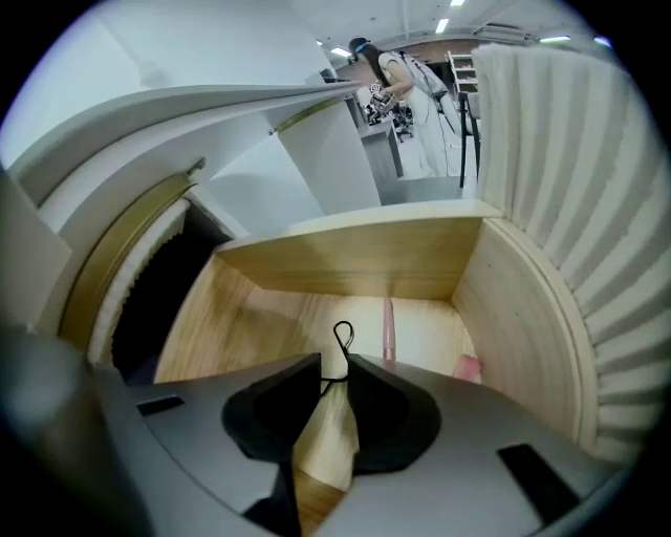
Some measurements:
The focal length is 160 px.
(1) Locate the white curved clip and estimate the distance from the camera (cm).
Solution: I can't answer that: there isn't a white curved clip in the photo.
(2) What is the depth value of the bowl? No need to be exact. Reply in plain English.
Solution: This photo doesn't show any bowl.
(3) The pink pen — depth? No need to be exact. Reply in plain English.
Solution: Estimated at 14 centimetres.
